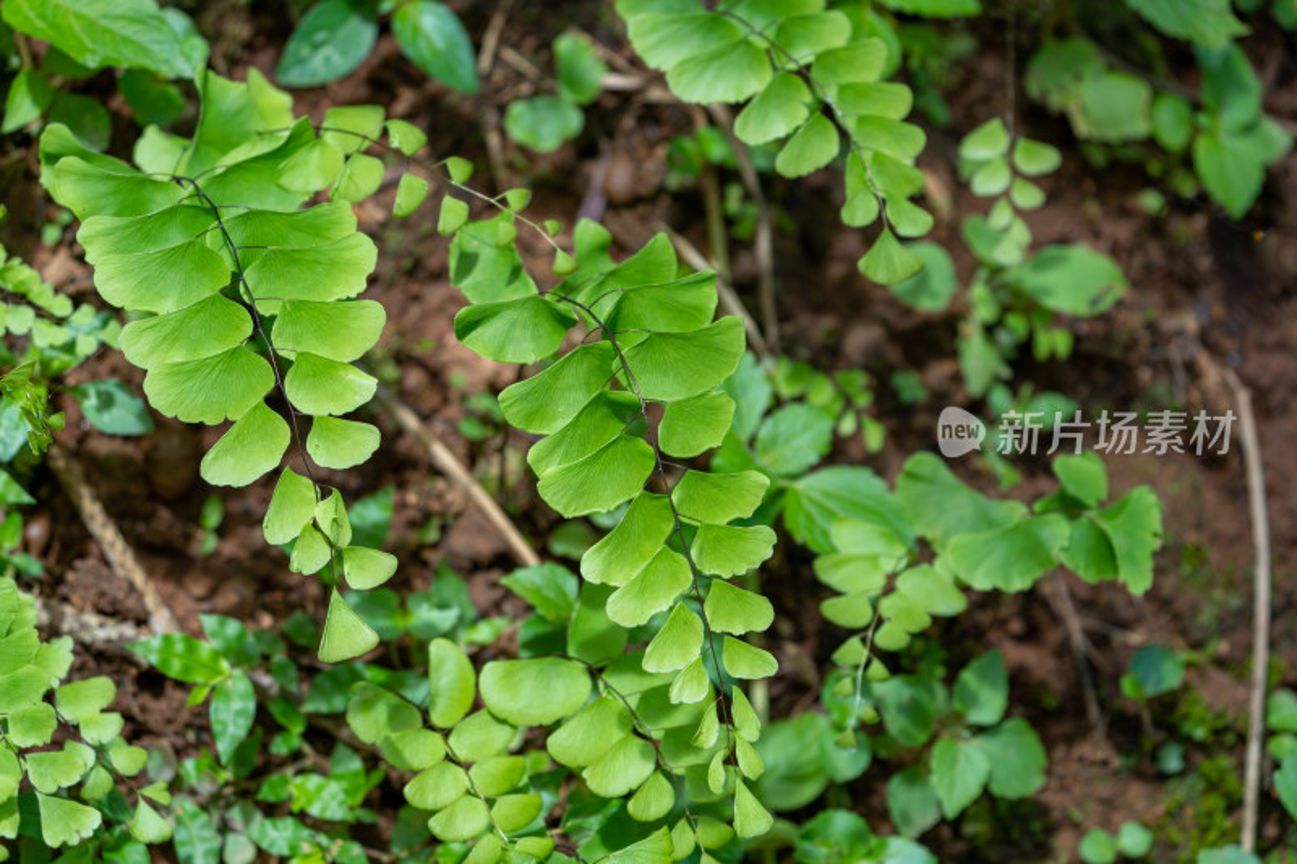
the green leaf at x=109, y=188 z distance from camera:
39.8 cm
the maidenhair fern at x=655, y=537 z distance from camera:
37.3 cm
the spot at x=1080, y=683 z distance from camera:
57.1 cm
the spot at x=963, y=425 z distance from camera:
57.3 cm
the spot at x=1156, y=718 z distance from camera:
57.4 cm
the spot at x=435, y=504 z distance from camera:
51.2 cm
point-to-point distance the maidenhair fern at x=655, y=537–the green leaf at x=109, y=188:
17.7 cm
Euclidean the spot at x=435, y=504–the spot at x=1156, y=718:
29.4 cm
